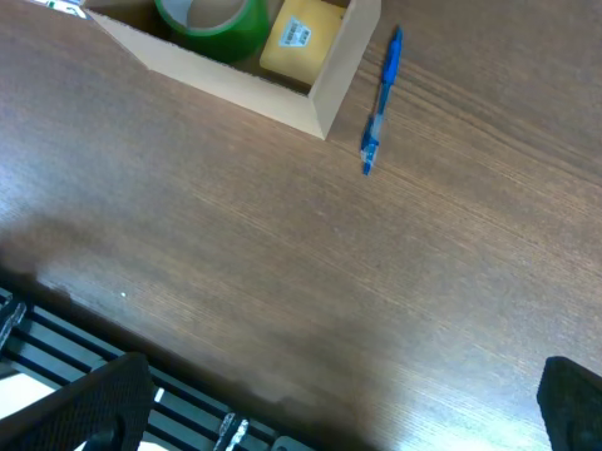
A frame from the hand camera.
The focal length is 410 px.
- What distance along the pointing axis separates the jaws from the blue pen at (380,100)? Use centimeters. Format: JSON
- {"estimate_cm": 32.7}
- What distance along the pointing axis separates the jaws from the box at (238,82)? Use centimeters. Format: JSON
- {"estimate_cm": 26.1}
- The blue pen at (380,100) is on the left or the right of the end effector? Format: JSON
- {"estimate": "right"}
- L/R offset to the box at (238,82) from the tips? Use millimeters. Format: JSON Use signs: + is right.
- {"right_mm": -86}
